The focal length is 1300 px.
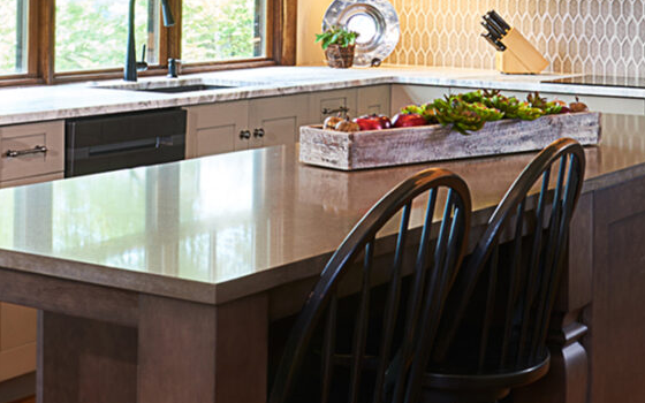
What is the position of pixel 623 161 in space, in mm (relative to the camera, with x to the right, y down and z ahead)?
(700, -93, 3067)

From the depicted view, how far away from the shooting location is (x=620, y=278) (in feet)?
9.99

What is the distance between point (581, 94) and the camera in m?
5.45

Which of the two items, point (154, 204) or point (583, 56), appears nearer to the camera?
point (154, 204)

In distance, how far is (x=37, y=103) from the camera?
13.6 ft

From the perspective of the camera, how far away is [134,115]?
171 inches

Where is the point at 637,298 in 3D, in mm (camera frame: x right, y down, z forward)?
(746, 230, 3141)

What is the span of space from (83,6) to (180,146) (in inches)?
34.9

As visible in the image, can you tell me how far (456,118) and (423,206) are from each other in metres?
0.62

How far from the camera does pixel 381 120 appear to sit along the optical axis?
9.72 ft

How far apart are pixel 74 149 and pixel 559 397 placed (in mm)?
1960

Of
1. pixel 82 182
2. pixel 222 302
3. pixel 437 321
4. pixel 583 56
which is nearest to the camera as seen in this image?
pixel 222 302

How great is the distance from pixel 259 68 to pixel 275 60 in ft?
0.58

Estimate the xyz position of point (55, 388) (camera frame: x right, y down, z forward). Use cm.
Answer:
(-49, 35, 241)

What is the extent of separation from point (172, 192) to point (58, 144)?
1554mm

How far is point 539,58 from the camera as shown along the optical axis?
6039mm

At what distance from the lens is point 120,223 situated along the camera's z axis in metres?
2.23

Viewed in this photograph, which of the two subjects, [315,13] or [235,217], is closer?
[235,217]

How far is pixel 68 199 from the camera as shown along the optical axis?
2469mm

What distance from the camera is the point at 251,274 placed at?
1.84m

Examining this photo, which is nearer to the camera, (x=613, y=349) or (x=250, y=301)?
(x=250, y=301)

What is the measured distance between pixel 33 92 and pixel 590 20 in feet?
9.00

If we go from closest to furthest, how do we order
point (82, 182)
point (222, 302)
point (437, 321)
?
1. point (222, 302)
2. point (437, 321)
3. point (82, 182)
